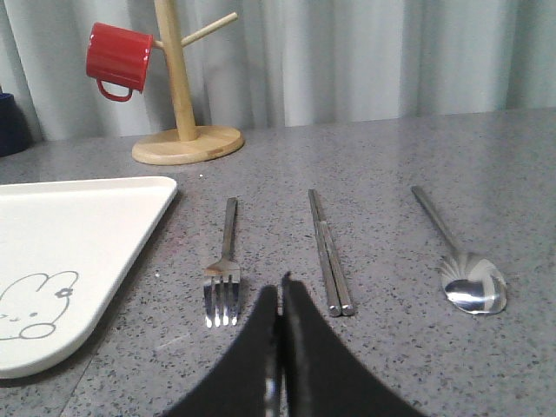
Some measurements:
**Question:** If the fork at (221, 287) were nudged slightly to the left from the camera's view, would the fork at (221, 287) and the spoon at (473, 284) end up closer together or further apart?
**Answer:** Further apart

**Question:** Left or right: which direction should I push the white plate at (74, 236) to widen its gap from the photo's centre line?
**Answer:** Left

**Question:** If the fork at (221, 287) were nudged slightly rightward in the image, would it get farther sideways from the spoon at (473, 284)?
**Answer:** No

